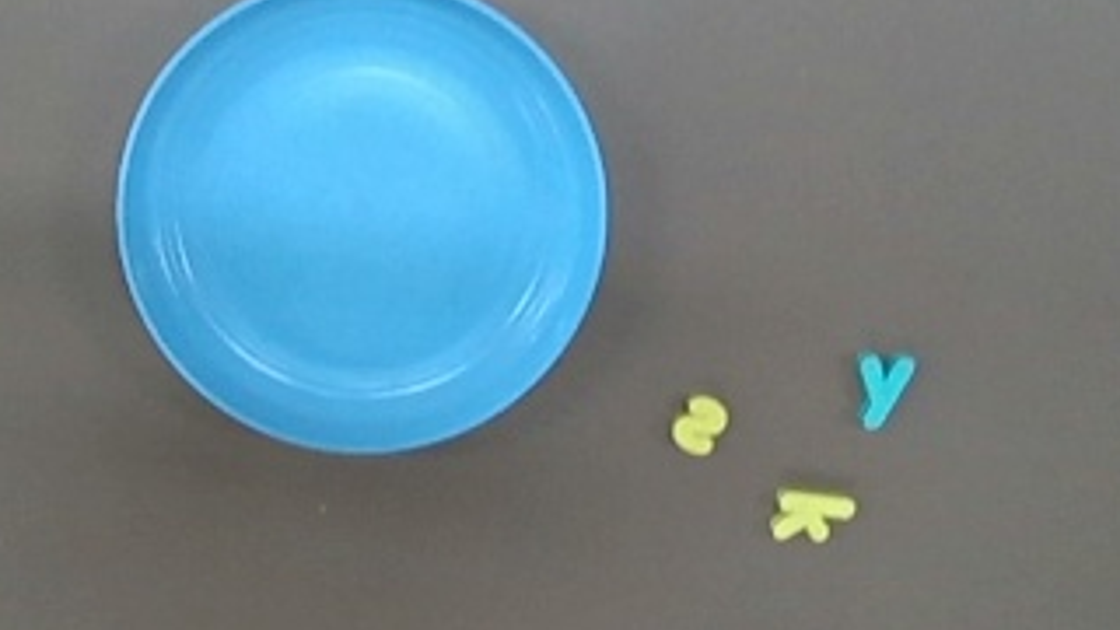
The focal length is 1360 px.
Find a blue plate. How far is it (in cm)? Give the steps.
Location: (362, 187)
Opposite edges: (120, 211), (603, 211)
Size in the image = 603 - 120 = 483 px
Actual size ~ 19.5 cm
Depth = focal length * actual size / size in the image = 1360 * 19.5 / 483 = 54.9 cm
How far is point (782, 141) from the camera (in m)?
0.570
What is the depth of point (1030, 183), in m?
0.574
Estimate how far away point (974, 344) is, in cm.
58.5
